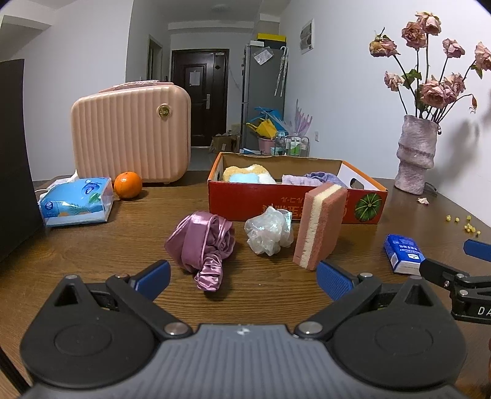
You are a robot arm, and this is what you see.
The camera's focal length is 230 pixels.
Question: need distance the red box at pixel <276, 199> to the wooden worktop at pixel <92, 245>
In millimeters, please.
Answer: 305 mm

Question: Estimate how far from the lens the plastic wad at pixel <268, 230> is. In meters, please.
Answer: 0.279 m

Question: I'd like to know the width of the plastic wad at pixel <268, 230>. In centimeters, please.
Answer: 6.6 cm

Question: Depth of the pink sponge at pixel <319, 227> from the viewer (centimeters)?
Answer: 25.3 cm

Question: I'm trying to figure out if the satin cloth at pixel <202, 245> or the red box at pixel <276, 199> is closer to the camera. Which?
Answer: The satin cloth

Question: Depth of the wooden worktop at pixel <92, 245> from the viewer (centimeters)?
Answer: 29.5 cm

